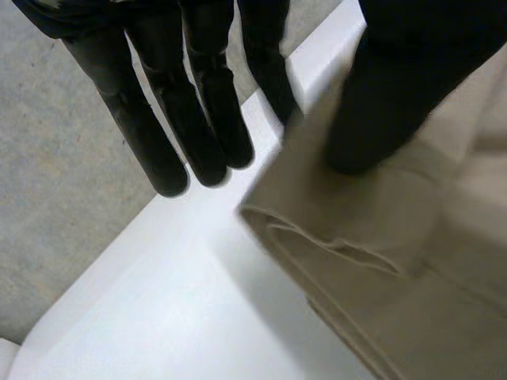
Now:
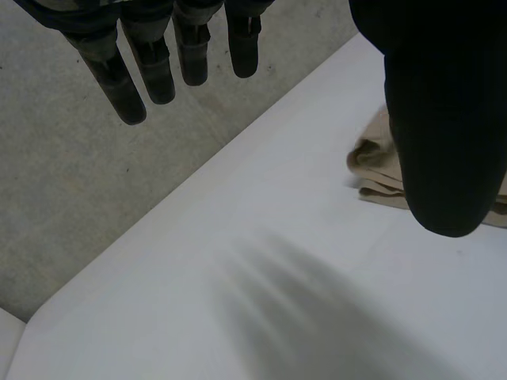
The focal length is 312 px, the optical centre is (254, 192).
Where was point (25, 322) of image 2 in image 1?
[19, 344]
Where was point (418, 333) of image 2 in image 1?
out of view
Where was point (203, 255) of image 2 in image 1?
[238, 251]
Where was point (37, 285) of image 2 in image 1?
[28, 297]
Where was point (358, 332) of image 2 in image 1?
out of view
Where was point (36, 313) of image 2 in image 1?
[30, 331]
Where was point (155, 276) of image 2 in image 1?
[167, 287]
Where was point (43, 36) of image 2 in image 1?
out of view
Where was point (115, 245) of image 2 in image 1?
[118, 240]
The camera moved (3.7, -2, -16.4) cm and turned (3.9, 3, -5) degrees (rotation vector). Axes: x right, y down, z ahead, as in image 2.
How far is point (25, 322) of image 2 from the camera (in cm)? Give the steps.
In image 1: (19, 344)
Lens distortion: small
Without the rotation = (19, 344) rotated by (-3.9, -3, 5) degrees = (-31, 355)
Disparity in x = -31 - 25 = -56 px
Pixels from centre = -31 - 254 = -285 px
Depth = (focal length · move right - pixels from centre · move ahead) / disparity = (312 · 3.7 - (-285) · (-16.4)) / (-56) = (1154.4 - 4674) / (-56) = -3519.6 / (-56) = 62.9 cm
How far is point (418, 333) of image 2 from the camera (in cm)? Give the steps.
In image 1: out of view, so can't triangulate
Depth ≈ 18.5 cm
